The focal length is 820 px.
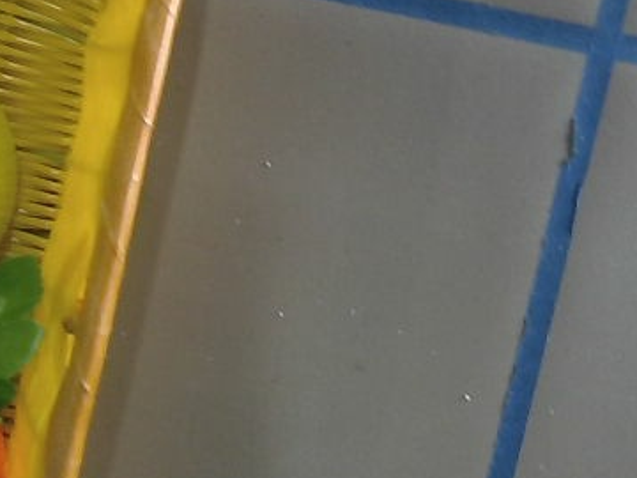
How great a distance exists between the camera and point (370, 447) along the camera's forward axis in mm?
323

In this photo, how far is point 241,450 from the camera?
32.3 centimetres

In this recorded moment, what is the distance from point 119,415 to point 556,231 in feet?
0.598

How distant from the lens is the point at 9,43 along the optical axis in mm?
296

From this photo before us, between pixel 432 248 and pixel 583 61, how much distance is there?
0.089 meters

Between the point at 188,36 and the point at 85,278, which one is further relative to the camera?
the point at 188,36

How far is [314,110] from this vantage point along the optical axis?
12.01 inches

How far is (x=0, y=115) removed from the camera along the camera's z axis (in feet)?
0.960

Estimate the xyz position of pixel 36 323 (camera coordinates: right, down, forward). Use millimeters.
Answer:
(-101, 30, 292)

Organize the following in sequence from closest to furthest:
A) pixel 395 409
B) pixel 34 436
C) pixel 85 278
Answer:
pixel 85 278
pixel 34 436
pixel 395 409

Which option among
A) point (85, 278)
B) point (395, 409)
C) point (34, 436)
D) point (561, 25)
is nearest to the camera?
point (85, 278)

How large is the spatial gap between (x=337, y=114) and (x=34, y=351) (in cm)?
13.9

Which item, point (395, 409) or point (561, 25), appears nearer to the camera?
point (561, 25)

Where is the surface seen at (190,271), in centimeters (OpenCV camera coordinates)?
(-4.9, 1.2, 31.4)

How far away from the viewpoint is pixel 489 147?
1.007 ft

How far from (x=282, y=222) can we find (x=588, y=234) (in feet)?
0.379

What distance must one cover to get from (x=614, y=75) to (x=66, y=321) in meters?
0.214

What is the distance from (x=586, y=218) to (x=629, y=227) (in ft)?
0.053

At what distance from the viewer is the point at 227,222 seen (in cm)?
31.1

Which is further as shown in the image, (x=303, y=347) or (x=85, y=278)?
(x=303, y=347)

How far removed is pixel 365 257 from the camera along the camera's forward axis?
0.313m

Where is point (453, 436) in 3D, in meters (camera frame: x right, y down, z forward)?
(0.052, 0.076, 0.322)

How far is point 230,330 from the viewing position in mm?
317
